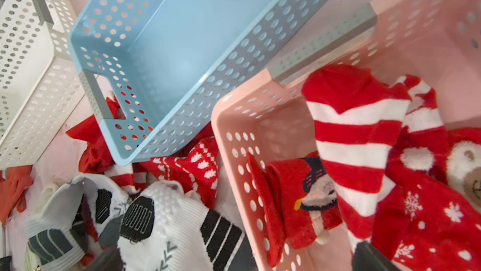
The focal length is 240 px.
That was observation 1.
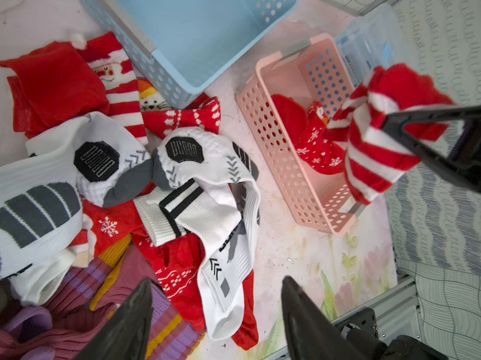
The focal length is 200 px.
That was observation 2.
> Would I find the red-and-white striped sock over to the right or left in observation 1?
Right.
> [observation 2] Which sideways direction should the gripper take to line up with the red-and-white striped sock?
Left.
